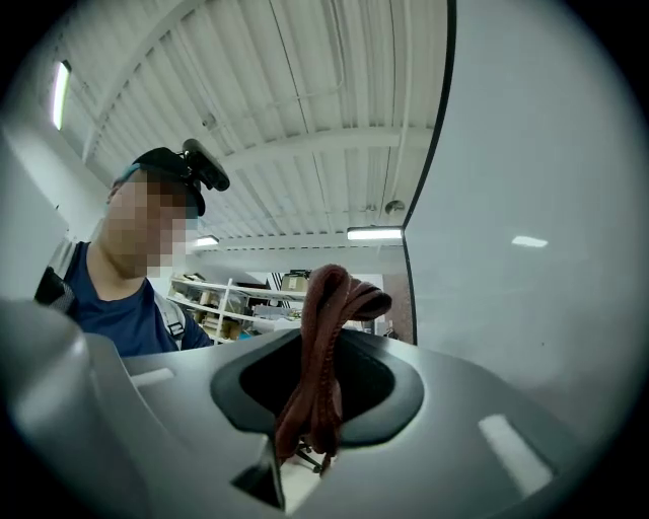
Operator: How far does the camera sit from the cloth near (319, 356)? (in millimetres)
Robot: roughly 88 millimetres
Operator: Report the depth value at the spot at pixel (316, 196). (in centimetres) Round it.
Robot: roughly 204 centimetres
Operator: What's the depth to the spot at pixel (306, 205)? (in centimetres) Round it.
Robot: roughly 222 centimetres
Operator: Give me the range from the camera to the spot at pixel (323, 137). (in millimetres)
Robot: roughly 1297 millimetres
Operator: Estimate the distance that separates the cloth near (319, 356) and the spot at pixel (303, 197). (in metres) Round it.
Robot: roughly 2.22 metres
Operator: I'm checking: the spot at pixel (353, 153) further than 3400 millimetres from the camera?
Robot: no
